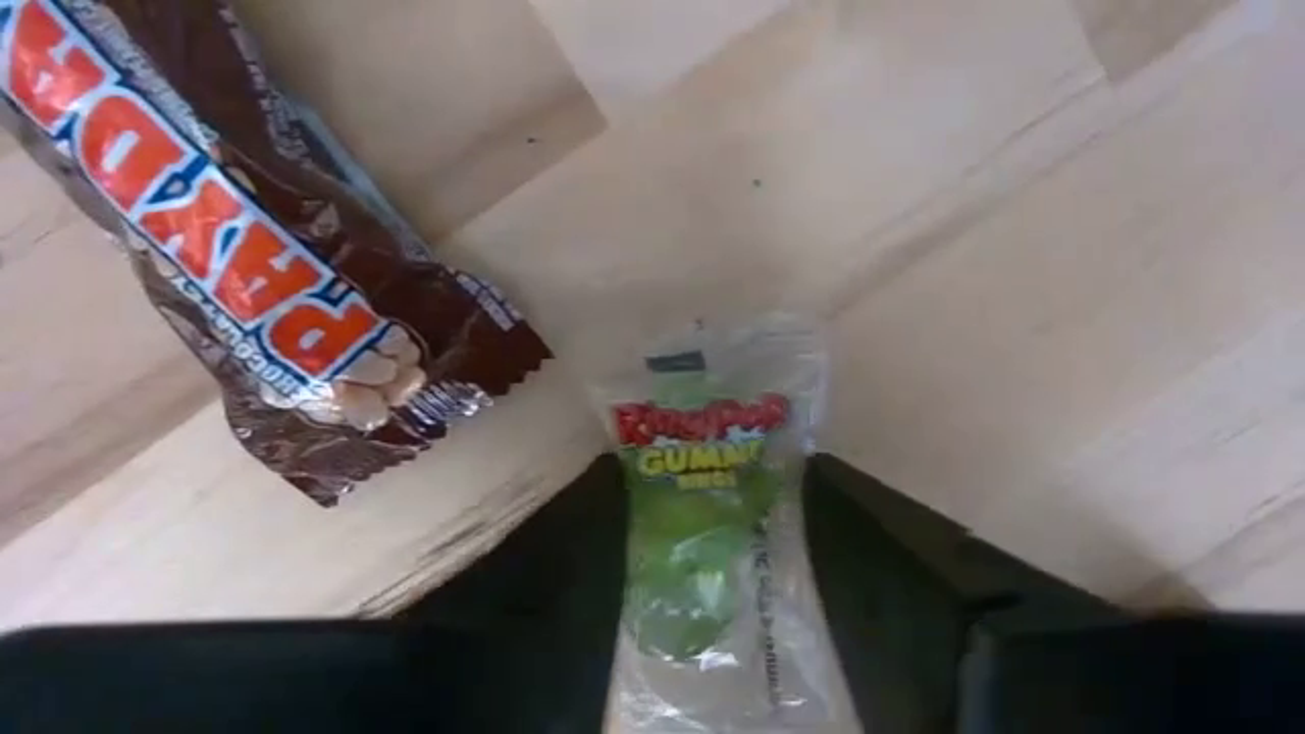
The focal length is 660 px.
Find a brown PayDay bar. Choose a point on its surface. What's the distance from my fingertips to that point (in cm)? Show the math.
Where the fingertips would meet: pixel (729, 484), depth ~ 10.9 cm
Brown PayDay bar: pixel (359, 343), depth ~ 8.4 cm
Forward = object depth - fingertip depth = 8.4 - 10.9 = -2.5 cm
Right of the fingertips ~ -4.9 cm
Down from the fingertips ~ -2.2 cm
Total distance = sqrt(forward**2 + right**2 + down**2) = sqrt((-2.5)**2 + (-4.9)**2 + (-2.2)**2) = 5.9 cm
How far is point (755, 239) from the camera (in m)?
0.101
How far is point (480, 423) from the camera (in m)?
0.103
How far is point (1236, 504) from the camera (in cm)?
11.6
